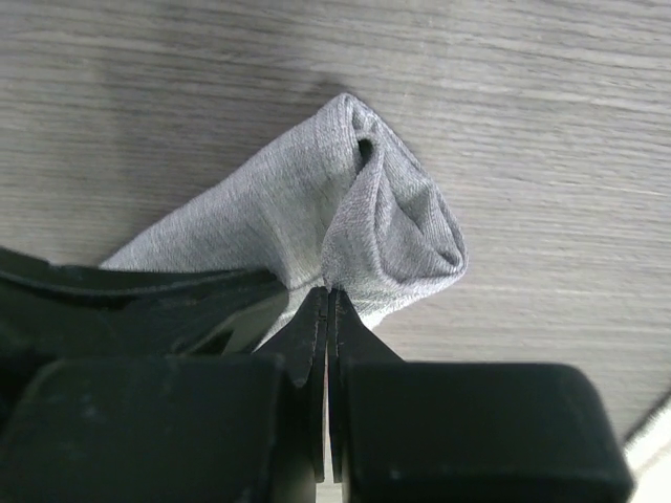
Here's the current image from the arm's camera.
| camera depth of the spot at pixel [174, 327] | 0.10 m |
| camera depth of the spot at pixel [320, 242] | 0.15 m |
| camera depth of the spot at pixel [232, 210] | 0.14 m |
| camera depth of the spot at pixel [52, 105] | 0.13 m |
| camera depth of the spot at pixel [151, 37] | 0.12 m |
| camera depth of the spot at pixel [576, 262] | 0.19 m |
